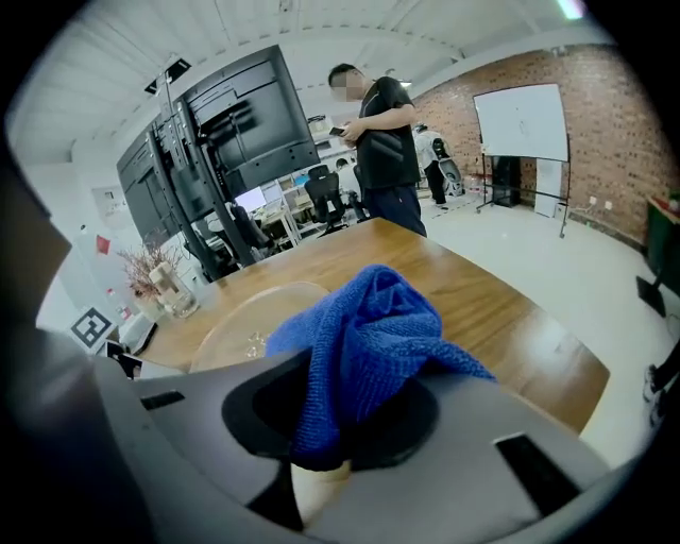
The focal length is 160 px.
Prompt: Depth check: which is nearer the camera, the spot at 472,193 or the spot at 358,236? Answer in JSON.
Response: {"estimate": "spot at 358,236"}

Prompt: What is the distance between the camera and the spot at 193,349? (Unit: cm) Answer in JSON.
Response: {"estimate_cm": 23.7}

Prompt: Is the spot at 392,355 further away from the camera than the spot at 277,142? Answer in JSON.
Response: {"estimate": false}

Prompt: At what distance from the camera does the spot at 198,252 appear? (Unit: cm) Answer in JSON.
Response: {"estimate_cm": 59.9}

Prompt: distance from camera to the spot at 338,256? (Unit: cm) Answer in JSON.
Response: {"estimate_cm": 35.7}

Prompt: What's the straight distance from the spot at 392,355 over to the spot at 277,142? (Unit: cm) Answer in JSON.
Response: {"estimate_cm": 79.6}

